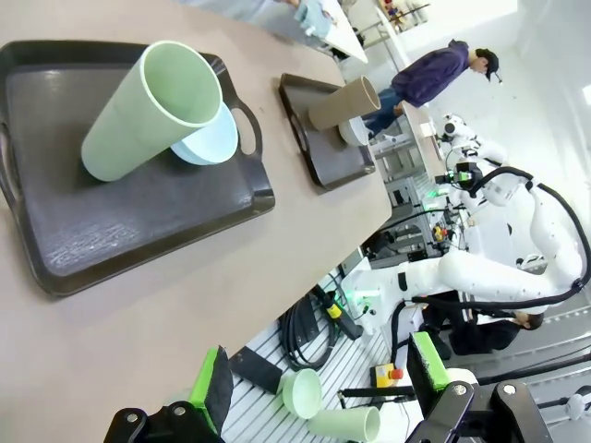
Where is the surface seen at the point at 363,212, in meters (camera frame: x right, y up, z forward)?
(0.189, 0.039, 0.909)

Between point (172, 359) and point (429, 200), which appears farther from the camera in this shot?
point (429, 200)

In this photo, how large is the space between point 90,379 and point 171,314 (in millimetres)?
128

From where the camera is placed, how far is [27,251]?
0.240 metres

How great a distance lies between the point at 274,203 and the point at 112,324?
1.044 feet

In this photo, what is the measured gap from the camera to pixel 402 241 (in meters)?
2.719

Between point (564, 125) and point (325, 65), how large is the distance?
3957 millimetres

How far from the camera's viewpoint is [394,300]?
996 mm

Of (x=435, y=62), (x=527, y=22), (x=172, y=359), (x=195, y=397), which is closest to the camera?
(x=195, y=397)

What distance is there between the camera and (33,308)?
23.8cm

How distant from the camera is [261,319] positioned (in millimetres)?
491

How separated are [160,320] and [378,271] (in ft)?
2.638

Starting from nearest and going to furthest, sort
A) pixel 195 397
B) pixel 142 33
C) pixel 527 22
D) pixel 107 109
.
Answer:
1. pixel 195 397
2. pixel 107 109
3. pixel 142 33
4. pixel 527 22

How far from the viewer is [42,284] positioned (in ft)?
0.787

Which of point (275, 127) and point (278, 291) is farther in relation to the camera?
point (275, 127)

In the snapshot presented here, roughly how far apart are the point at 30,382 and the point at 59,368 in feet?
0.118

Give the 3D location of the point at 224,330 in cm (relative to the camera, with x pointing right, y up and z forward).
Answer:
(-9.3, -13.9, 42.9)

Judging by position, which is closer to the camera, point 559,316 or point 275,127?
point 275,127

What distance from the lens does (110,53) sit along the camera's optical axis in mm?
353

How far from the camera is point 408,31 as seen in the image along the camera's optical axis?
11.516ft

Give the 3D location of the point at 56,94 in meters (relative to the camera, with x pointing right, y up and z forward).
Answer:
(-0.271, 0.151, 0.294)

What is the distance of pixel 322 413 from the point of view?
2.324 ft

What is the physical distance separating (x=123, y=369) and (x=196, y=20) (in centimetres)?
57.9
